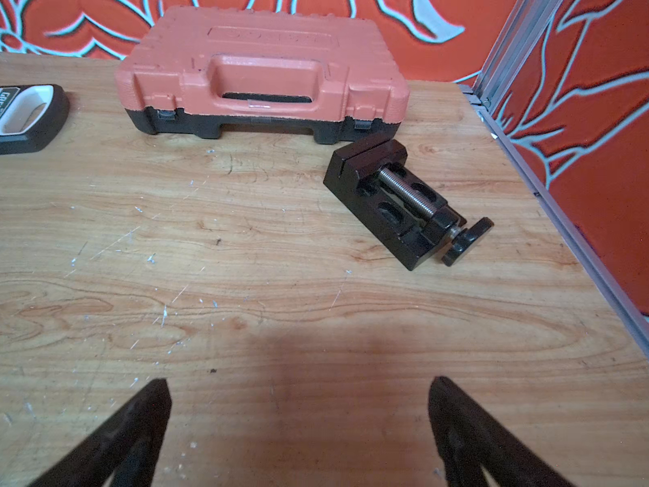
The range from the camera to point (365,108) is 26 cm.
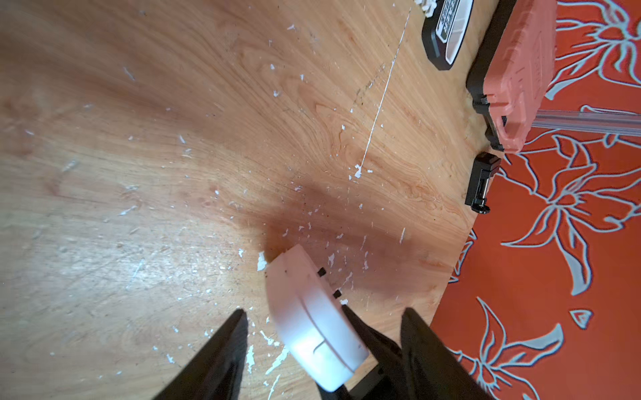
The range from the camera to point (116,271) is 14 cm.
